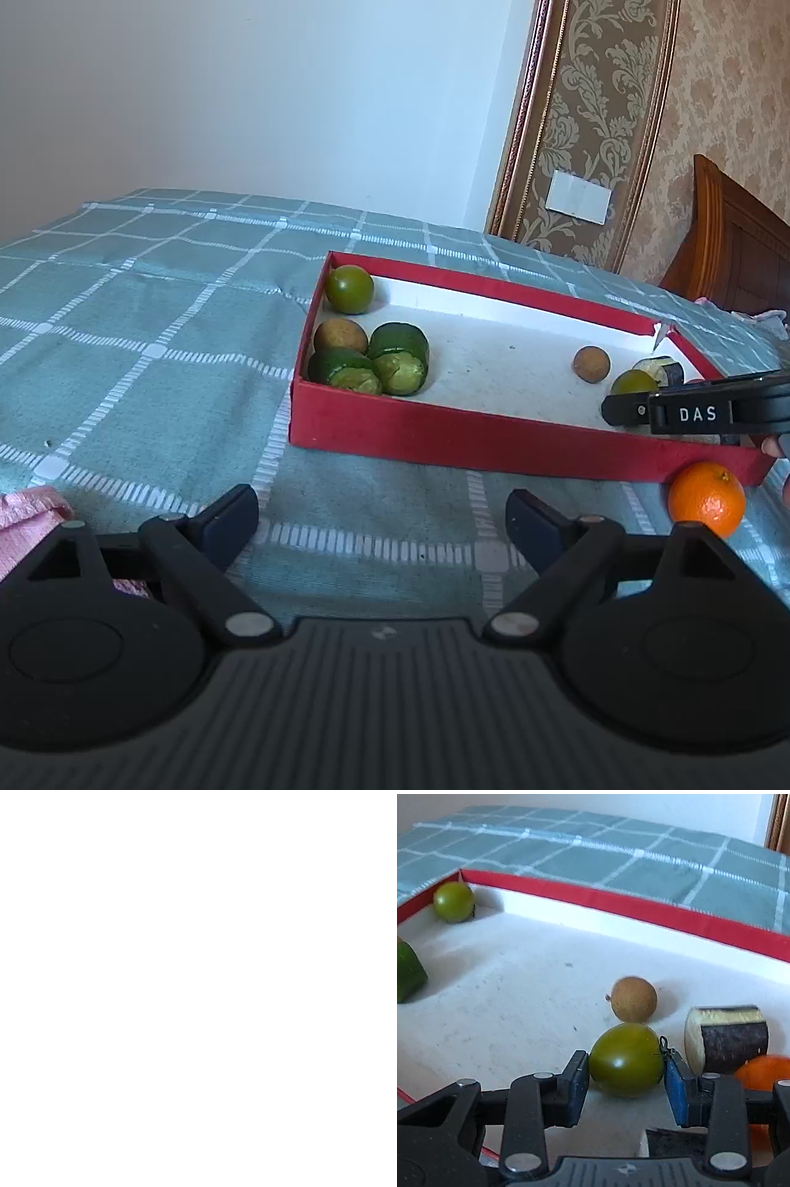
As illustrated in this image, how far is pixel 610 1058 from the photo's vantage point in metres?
0.131

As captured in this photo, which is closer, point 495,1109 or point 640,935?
point 495,1109

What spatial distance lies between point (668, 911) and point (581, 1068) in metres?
0.152

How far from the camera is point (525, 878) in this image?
0.891ft

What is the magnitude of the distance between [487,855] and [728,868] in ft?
0.994

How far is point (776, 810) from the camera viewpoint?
1.882ft

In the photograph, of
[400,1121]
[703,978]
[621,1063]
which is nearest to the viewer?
[400,1121]

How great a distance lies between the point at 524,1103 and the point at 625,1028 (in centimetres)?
6.6

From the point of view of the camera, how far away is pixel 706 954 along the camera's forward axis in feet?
0.766

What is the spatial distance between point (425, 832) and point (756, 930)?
22.02 inches

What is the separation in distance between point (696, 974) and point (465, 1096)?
7.02 inches

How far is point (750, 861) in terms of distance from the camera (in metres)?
0.410

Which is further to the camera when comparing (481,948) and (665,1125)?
(481,948)

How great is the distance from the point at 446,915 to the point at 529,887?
72 millimetres

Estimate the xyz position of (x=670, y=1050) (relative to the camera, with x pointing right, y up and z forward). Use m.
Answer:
(0.030, -0.024, 0.134)

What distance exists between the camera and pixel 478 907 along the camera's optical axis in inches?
11.64

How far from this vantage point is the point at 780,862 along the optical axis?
0.421 metres

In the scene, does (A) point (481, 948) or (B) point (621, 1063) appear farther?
(A) point (481, 948)

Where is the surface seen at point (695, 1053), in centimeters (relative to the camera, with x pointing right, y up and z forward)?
(4.8, -3.0, 15.8)

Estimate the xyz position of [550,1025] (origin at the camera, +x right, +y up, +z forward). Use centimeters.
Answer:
(-2.4, -2.0, 19.5)

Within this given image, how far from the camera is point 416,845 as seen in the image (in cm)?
46.2

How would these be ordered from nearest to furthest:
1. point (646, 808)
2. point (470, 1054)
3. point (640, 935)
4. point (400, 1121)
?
1. point (400, 1121)
2. point (470, 1054)
3. point (640, 935)
4. point (646, 808)

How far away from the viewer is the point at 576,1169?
0.056 m
